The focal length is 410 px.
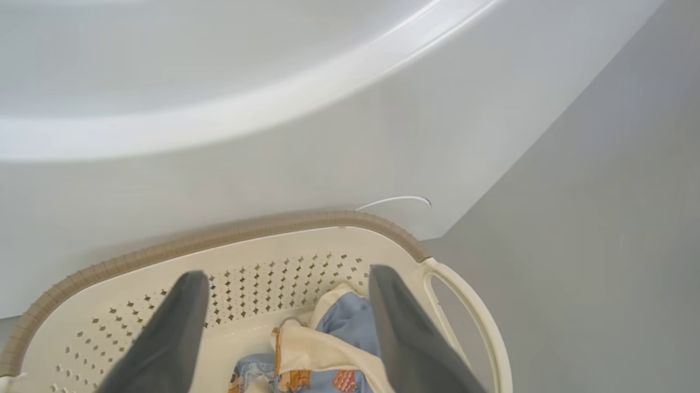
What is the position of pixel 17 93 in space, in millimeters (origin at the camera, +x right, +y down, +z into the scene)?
(-148, -47, 164)

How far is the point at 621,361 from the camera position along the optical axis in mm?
446

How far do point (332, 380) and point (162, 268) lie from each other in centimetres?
14.9

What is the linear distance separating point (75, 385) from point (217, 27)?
25.2 centimetres

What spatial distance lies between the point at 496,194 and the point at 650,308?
0.684 feet

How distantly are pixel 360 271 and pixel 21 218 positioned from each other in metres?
0.248

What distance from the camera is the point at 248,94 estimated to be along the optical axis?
21.4 centimetres

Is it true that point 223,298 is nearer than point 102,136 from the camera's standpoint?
No

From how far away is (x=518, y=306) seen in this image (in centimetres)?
45.4

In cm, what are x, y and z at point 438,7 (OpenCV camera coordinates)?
(4.2, -9.1, 20.5)

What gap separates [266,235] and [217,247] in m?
0.036

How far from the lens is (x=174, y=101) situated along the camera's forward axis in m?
0.201

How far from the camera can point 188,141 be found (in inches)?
8.37

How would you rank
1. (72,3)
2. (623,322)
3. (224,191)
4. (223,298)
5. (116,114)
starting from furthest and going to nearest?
(623,322), (223,298), (224,191), (116,114), (72,3)

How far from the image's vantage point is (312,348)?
0.322 metres

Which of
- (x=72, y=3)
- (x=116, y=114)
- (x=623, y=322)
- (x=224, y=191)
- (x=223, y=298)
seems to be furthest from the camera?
(x=623, y=322)

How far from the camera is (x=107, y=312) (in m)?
0.267

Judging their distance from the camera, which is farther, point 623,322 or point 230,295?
point 623,322

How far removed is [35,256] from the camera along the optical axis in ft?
0.812

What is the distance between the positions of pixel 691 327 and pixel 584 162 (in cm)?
23.2

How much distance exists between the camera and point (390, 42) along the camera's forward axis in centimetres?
21.3

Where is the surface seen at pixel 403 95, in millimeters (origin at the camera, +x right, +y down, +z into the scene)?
(29, -56, 234)

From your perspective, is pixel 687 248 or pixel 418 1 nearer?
pixel 418 1
